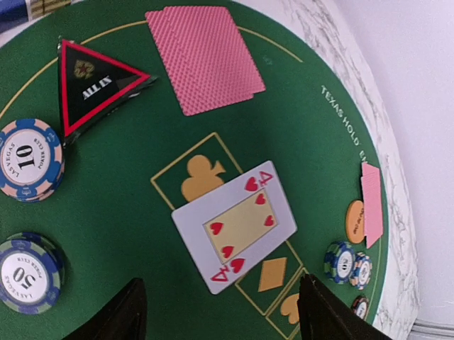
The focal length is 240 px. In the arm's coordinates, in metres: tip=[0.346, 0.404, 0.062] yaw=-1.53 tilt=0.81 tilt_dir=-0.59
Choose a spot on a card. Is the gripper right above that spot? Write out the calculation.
Card: at (229, 228)
Going straight down, the gripper lands at: (177, 267)
Error right in the image ≈ 0.037 m
Error up in the image ≈ 0.024 m
Image right, in the arm's axes = (cos(yaw), sin(yaw)) = (cos(-1.53), sin(-1.53)) = (0.041, -0.999)
Image up, in the arm's axes = (-sin(yaw), cos(yaw)) = (0.999, 0.041)
Move = error right × image right + error up × image up = 0.037 × (0.041, -0.999) + 0.024 × (0.999, 0.041) = (0.025, -0.036) m
New position = tip + move = (0.346, 0.404) + (0.025, -0.036) = (0.371, 0.368) m
Distance to move = √(0.025² + (-0.036)²) = 0.044 m
Lined up (within 0.02 m)? 0.044 ≥ 0.02, so no
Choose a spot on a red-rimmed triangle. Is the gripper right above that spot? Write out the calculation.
Red-rimmed triangle: at (96, 81)
Going straight down, the gripper lands at: (177, 267)
Error right in the image ≈ -0.055 m
Error up in the image ≈ 0.104 m
Image right, in the arm's axes = (cos(yaw), sin(yaw)) = (cos(-1.53), sin(-1.53)) = (0.041, -0.999)
Image up, in the arm's axes = (-sin(yaw), cos(yaw)) = (0.999, 0.041)
Move = error right × image right + error up × image up = -0.055 × (0.041, -0.999) + 0.104 × (0.999, 0.041) = (0.102, 0.059) m
New position = tip + move = (0.346, 0.404) + (0.102, 0.059) = (0.448, 0.463) m
Distance to move = √(0.102² + 0.059²) = 0.118 m
Lined up (within 0.02 m)? 0.118 ≥ 0.02, so no
